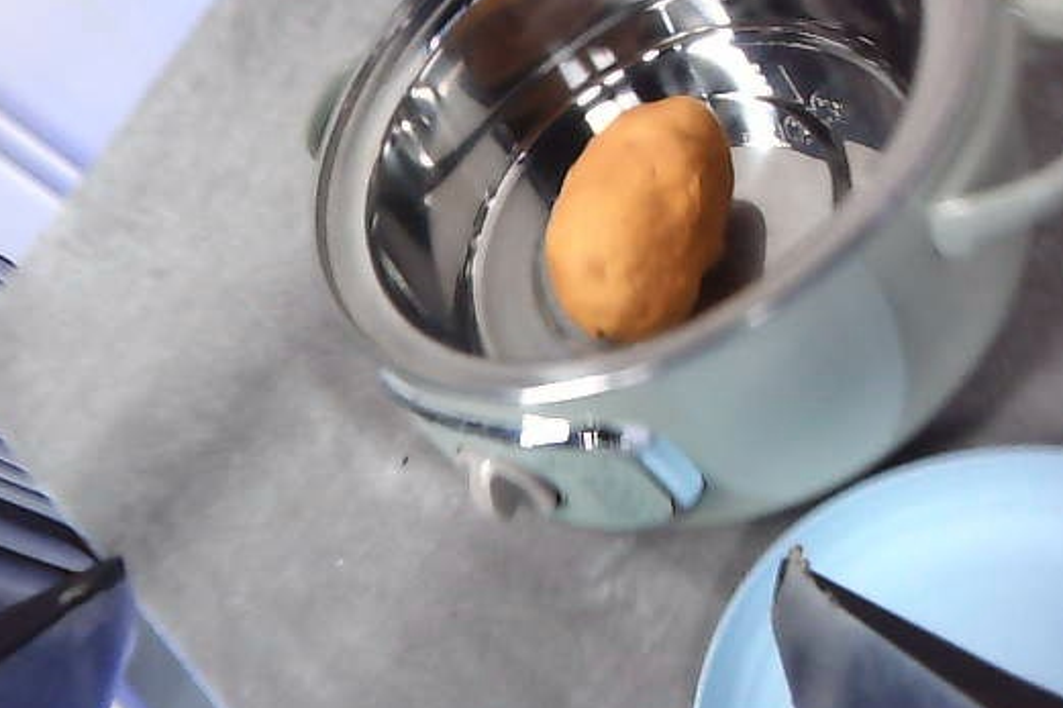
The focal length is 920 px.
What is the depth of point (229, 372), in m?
0.57
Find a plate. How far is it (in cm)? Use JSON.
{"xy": [968, 541], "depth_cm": 31.1}
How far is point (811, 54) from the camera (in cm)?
37.0
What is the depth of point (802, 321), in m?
0.25
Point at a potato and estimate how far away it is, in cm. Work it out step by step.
Position in the image: (637, 219)
Edges: (585, 332), (700, 102)
Apparent size = sqrt((700 - 585)**2 + (332 - 102)**2) = 257 px
True size ~ 9.2 cm
Depth = focal length * true size / apparent size = 920 * 9.2 / 257 = 32.9 cm
